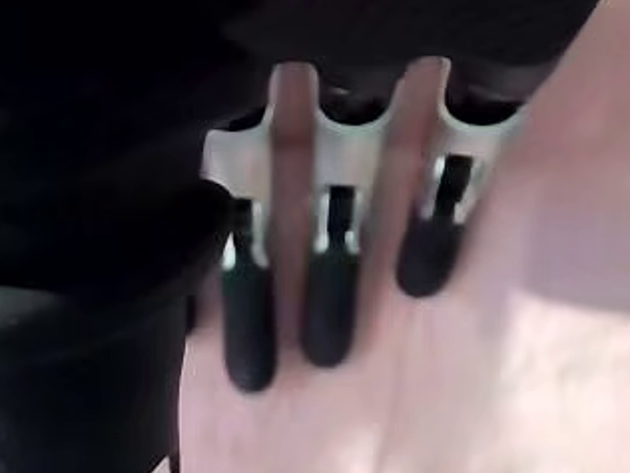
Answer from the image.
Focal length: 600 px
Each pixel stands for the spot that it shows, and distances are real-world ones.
> how far is it the point at <246, 300> to the point at <581, 400>
No need to be exact.
10 cm
> how far is it the point at <497, 228> to the point at <387, 358>
No need to be exact.
5 cm
> how far is it the point at <345, 34> to the point at <519, 338>
No need to be exact.
12 cm
